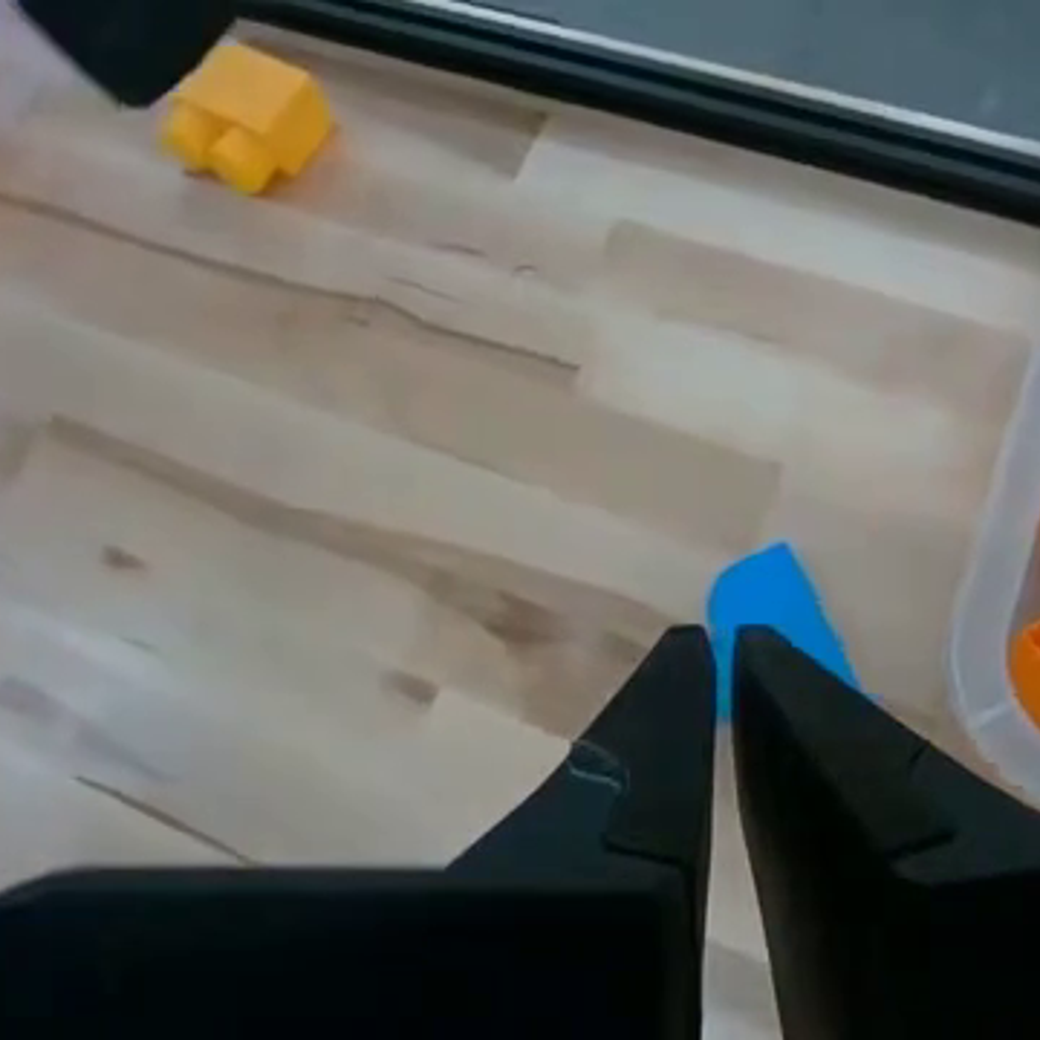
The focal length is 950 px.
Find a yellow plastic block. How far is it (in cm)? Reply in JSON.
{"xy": [252, 114], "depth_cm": 42.7}
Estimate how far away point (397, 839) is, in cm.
35.0
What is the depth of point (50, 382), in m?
0.43
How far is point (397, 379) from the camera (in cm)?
41.2
